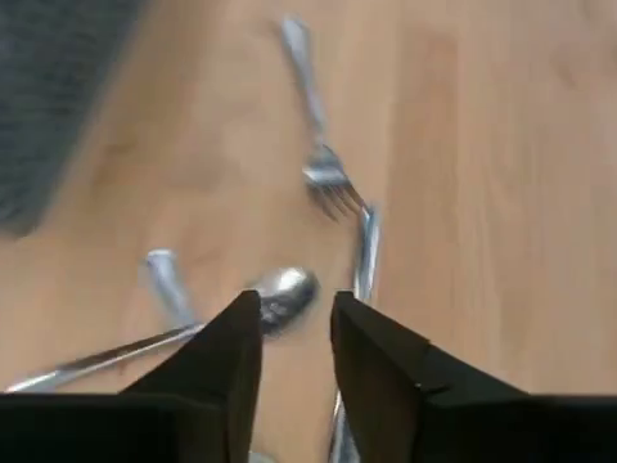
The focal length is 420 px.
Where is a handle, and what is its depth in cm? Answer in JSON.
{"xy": [167, 284], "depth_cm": 24.1}
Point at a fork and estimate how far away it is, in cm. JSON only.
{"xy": [333, 193], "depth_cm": 27.2}
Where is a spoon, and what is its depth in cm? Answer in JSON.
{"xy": [284, 287], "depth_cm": 24.6}
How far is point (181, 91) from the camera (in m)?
0.293
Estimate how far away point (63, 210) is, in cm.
25.2
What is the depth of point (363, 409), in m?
0.089
